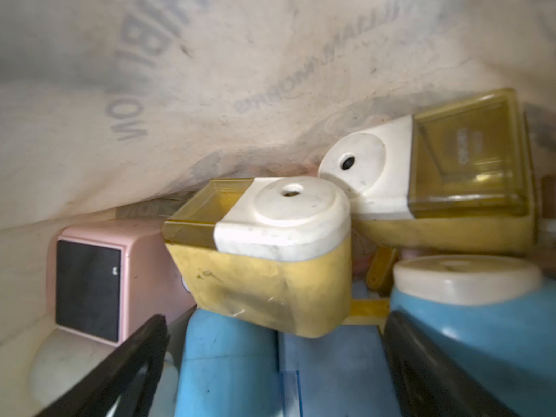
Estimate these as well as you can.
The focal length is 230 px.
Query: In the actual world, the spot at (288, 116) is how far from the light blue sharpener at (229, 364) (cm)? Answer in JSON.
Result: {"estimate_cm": 12.3}
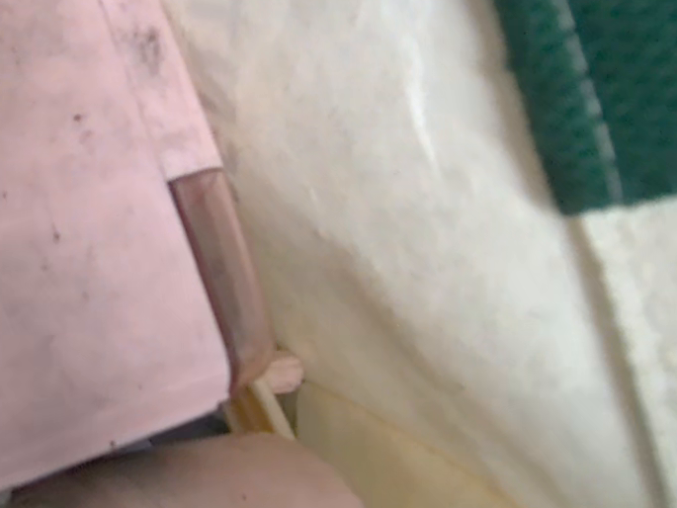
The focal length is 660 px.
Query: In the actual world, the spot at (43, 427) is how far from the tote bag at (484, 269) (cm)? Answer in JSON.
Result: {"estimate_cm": 6.8}
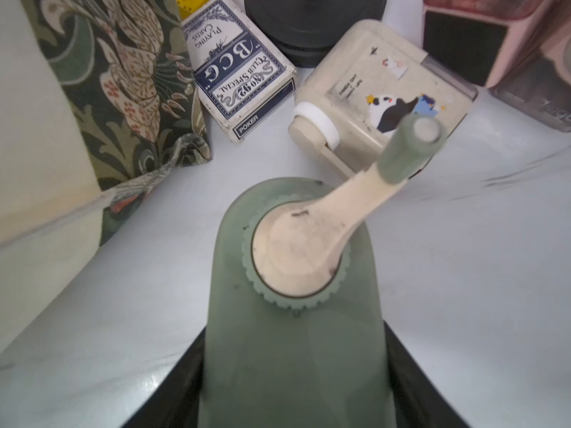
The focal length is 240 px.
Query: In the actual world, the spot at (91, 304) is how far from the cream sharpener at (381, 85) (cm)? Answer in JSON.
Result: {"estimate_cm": 22.2}
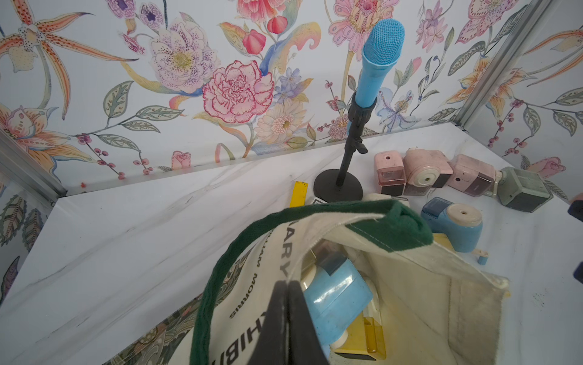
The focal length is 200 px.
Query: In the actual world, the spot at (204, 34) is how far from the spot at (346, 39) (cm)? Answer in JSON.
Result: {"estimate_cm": 28.3}
